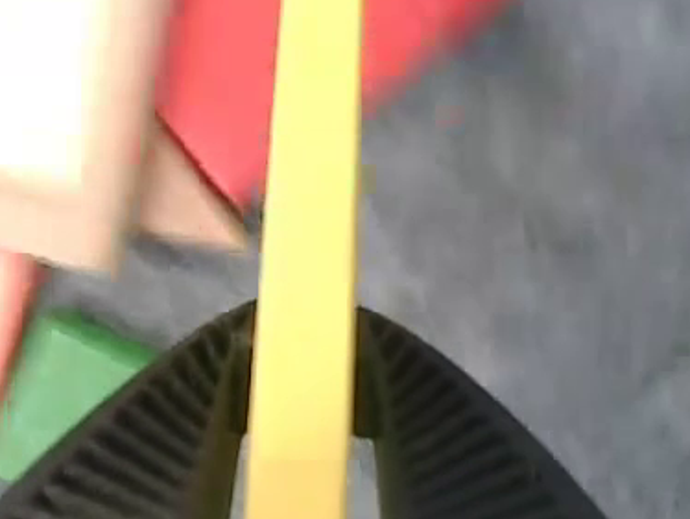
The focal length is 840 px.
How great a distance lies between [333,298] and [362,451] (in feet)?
0.269

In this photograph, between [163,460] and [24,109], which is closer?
[163,460]

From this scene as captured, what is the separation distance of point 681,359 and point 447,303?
51 mm

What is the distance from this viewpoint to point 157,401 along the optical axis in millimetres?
103

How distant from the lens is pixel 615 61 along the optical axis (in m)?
0.161

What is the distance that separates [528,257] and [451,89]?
3.8 centimetres

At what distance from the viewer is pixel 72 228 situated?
0.508 ft

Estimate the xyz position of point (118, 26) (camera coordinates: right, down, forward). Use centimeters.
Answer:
(-4.2, -4.3, 15.2)

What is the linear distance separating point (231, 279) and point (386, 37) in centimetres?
5.7

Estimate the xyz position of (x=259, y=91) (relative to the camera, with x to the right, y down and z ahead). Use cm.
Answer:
(-1.6, -3.1, 15.4)

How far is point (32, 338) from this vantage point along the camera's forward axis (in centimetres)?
16.9

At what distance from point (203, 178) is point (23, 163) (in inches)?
1.31

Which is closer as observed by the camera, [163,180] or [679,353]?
[163,180]

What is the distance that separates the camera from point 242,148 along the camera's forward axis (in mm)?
156

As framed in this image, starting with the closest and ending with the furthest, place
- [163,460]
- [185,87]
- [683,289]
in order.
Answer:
[163,460] → [185,87] → [683,289]

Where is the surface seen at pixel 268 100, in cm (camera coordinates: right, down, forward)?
(-1.4, -3.0, 15.4)

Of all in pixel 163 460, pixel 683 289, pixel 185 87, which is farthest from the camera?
pixel 683 289

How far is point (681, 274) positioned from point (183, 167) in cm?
10.3

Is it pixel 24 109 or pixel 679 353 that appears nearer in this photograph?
pixel 24 109

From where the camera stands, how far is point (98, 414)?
100 millimetres

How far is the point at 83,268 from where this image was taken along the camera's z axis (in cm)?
15.4

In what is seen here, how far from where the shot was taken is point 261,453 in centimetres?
10.2

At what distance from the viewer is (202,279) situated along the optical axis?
17.0 centimetres
